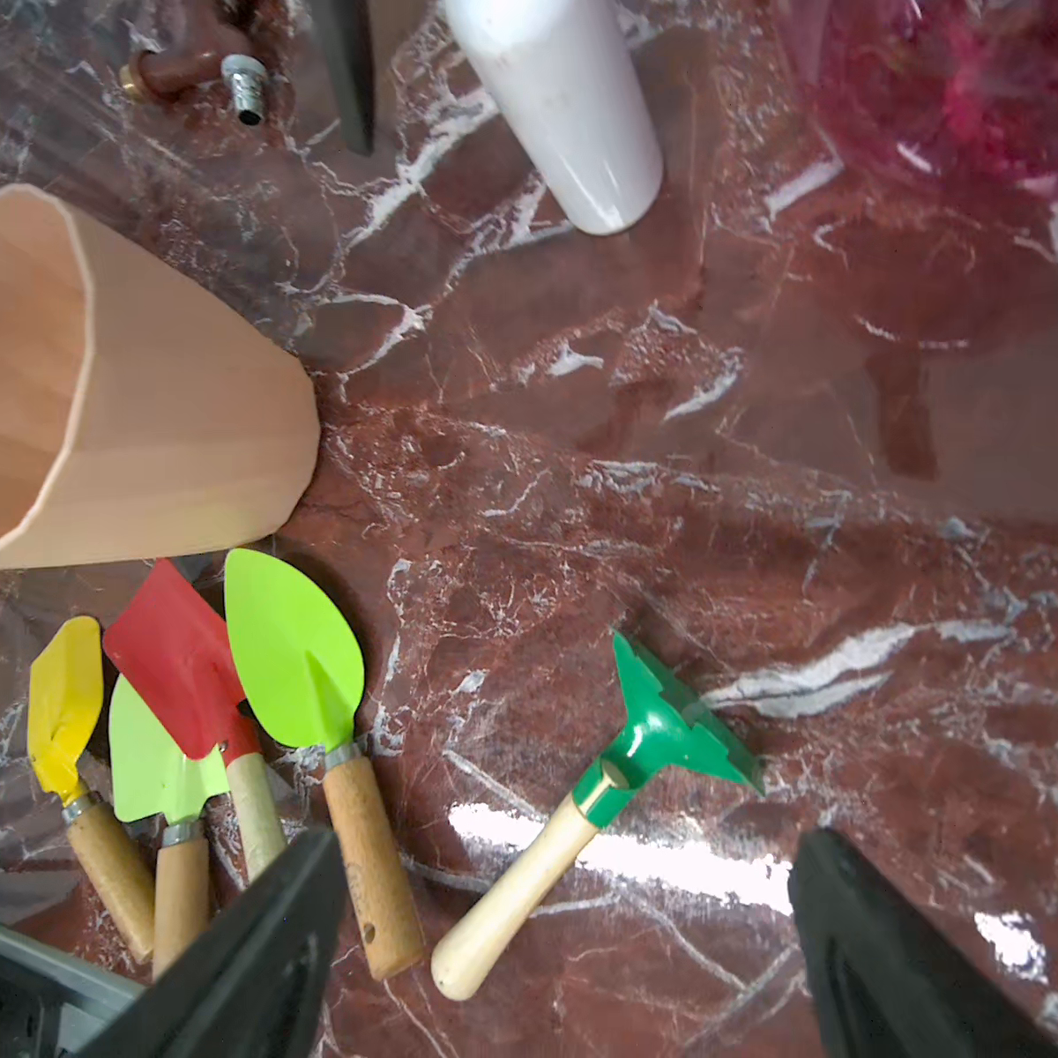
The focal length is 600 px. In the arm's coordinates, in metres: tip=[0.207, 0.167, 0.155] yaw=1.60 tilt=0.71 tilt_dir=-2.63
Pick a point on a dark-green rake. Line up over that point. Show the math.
Dark-green rake: at (658, 734)
Spot straight below the gripper: (701, 727)
Offset right in the image ≈ -0.016 m
Offset up in the image ≈ -0.004 m
Image right, in the arm's axes = (cos(yaw), sin(yaw)) = (cos(1.60), sin(1.60)) = (-0.029, 1.000)
Image up, in the arm's axes = (-sin(yaw), cos(yaw)) = (-1.000, -0.029)
Move = offset right * image right + offset up * image up = -0.016 * (-0.029, 1.000) + (-0.004) * (-1.000, -0.029) = (0.004, -0.016) m
Target = tip + move = (0.207, 0.167) + (0.004, -0.016) = (0.211, 0.151) m
Length of the move = sqrt(0.004^2 + (-0.016)^2) = 0.016 m
Lined up already (within 0.02 m)? 0.016 < 0.02, so yes
